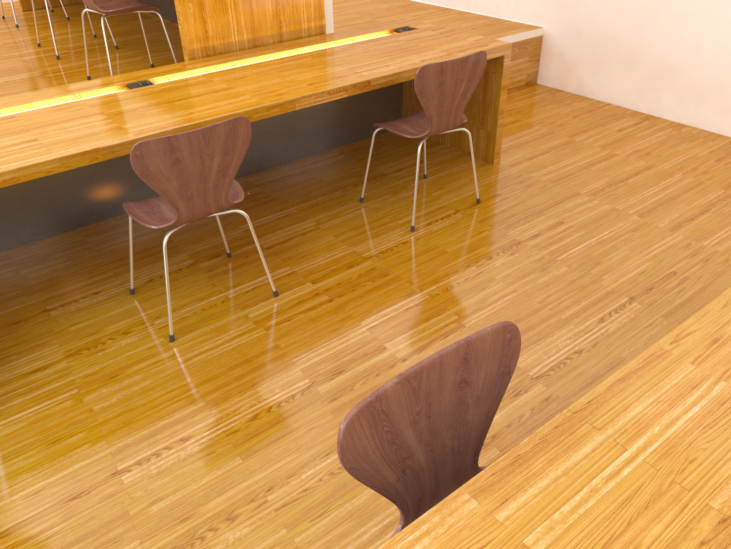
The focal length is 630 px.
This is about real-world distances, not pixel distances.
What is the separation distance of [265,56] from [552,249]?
61.0 inches

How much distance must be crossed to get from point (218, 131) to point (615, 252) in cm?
163

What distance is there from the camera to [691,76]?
11.9 feet

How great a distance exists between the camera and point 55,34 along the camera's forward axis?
4347mm

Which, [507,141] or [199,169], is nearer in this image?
[199,169]

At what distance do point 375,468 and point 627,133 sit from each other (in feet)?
10.6

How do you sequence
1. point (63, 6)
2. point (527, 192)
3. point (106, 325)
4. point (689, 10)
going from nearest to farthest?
point (106, 325) < point (527, 192) < point (689, 10) < point (63, 6)

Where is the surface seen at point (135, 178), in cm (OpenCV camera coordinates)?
(-105, -44, 288)

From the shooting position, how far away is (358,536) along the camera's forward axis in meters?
1.51

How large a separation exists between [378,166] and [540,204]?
866mm

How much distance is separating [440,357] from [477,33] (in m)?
3.61

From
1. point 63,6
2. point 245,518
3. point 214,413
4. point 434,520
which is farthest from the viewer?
point 63,6

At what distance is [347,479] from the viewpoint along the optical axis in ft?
5.41

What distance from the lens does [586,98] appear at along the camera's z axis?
4.16 metres

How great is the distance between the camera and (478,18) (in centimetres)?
451

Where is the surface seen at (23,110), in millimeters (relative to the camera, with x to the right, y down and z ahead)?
(-1281, -614, 2373)

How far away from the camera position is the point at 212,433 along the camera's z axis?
1.79 m

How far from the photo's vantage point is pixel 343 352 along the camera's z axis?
2073 mm

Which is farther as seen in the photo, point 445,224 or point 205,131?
point 445,224

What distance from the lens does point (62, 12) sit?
499 cm

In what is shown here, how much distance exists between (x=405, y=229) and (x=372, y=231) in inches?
5.6

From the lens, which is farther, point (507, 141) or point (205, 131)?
point (507, 141)

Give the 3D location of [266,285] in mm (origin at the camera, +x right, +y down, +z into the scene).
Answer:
(-376, 42, 2404)
